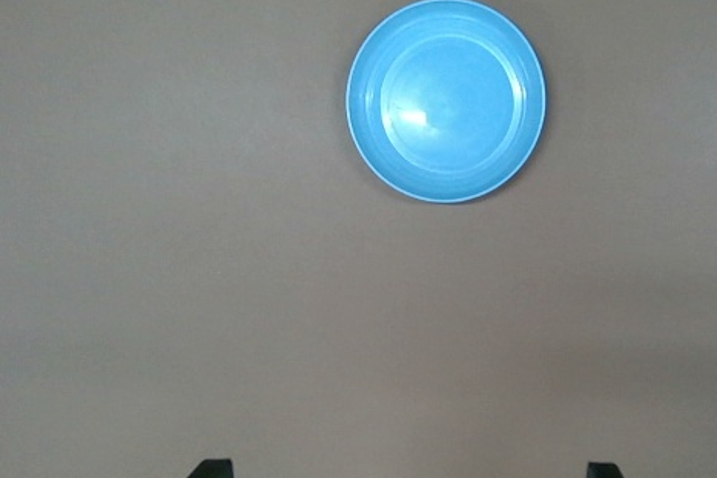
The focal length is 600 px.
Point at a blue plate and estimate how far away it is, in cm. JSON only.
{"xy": [447, 80], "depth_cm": 60.8}
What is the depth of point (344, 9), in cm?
60.9
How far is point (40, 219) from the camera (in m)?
0.653
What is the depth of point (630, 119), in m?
0.611
